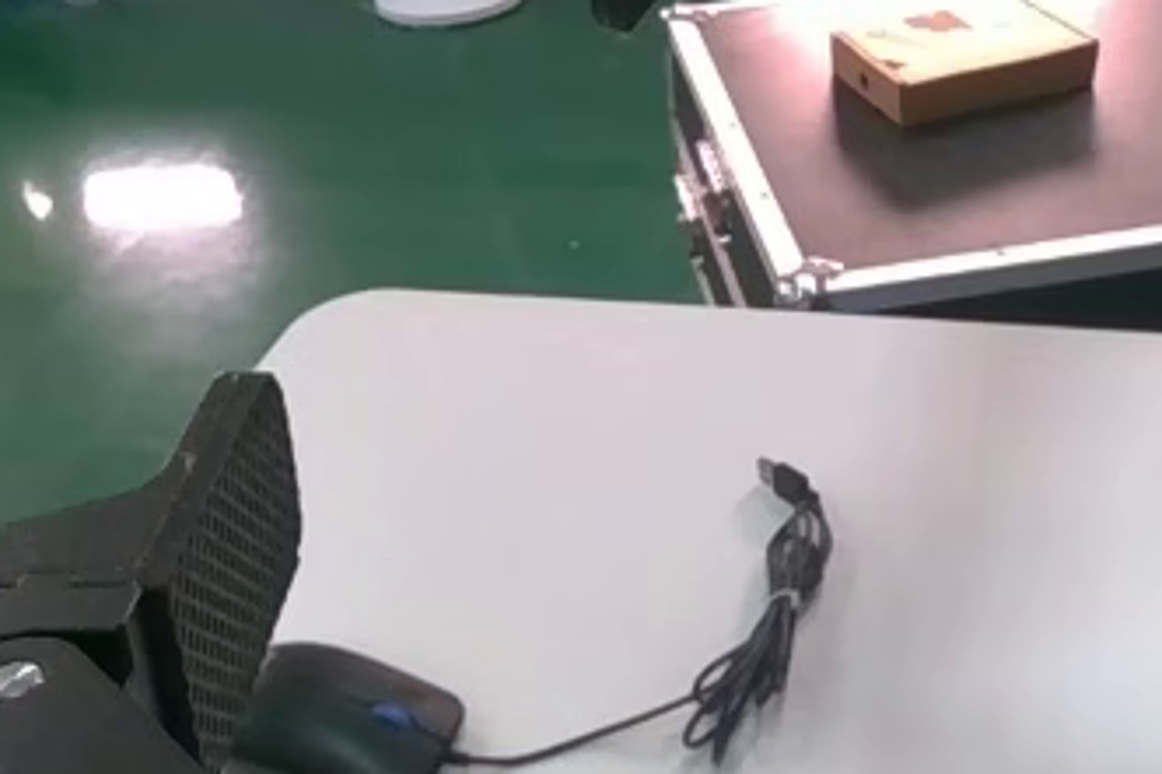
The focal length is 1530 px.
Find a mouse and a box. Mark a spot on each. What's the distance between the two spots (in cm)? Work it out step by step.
Mouse: pixel (351, 723), depth ~ 58.4 cm
Box: pixel (967, 57), depth ~ 161.0 cm
Difference in the image plane ~ 61.8 cm
Depth difference = 161.0 - 58.4 = 102.6 cm
Distance = sqrt(difference in the image plane**2 + depth difference**2) = sqrt(61.8**2 + 102.6**2) = 119.8 cm
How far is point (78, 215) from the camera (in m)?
2.72
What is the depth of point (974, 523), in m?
0.69
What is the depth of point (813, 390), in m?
0.78
